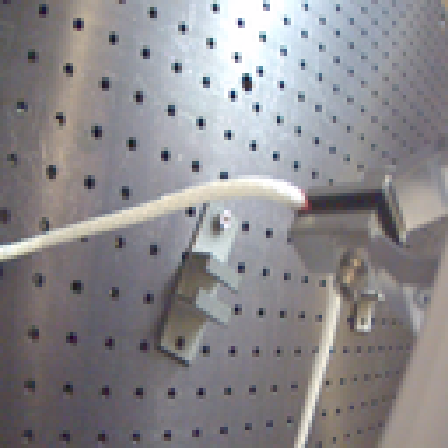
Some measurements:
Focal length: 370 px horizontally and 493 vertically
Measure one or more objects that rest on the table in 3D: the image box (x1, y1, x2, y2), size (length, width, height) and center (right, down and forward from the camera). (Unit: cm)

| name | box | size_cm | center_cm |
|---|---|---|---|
| gray metal bracket | [161, 203, 242, 364] | [8.7, 3.1, 2.8] | [-1.1, 3.1, 25.0] |

